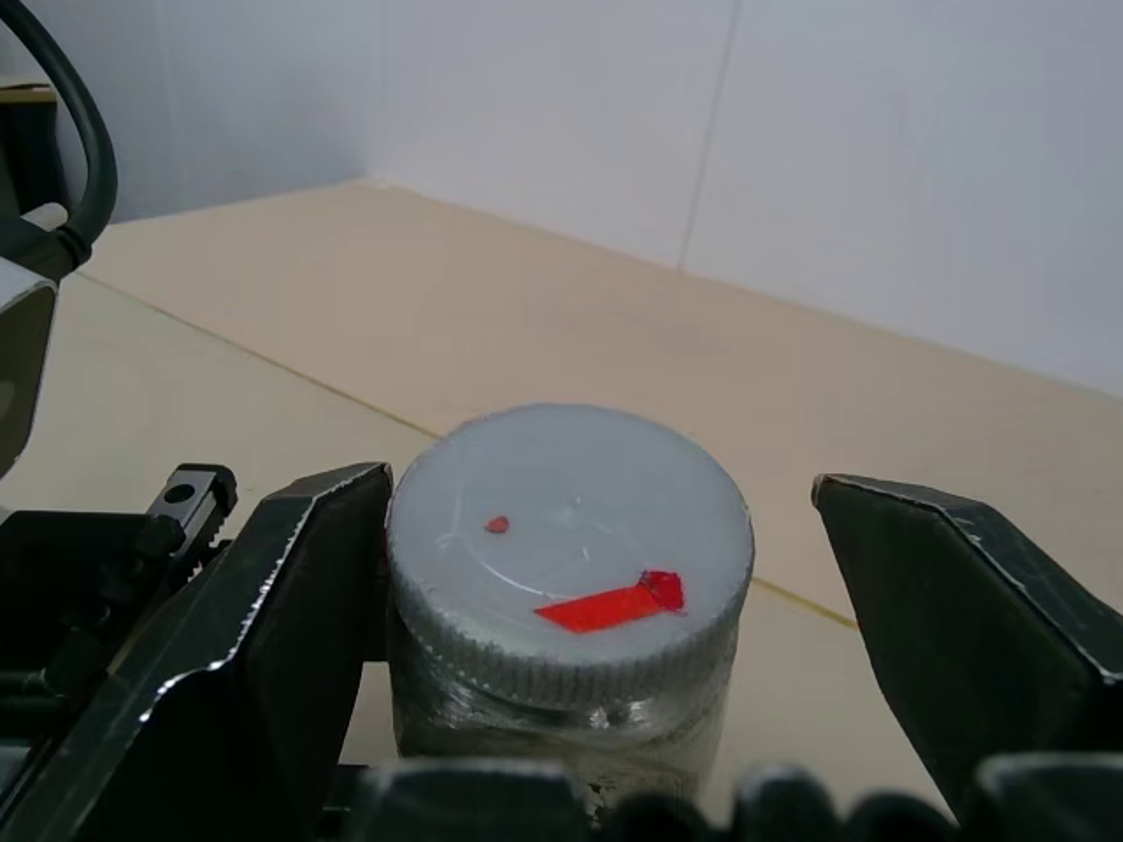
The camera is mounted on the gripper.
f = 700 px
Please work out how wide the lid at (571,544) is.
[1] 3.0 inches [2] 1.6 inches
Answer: 2
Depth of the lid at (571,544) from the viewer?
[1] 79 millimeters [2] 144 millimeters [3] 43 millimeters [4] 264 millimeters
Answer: 1
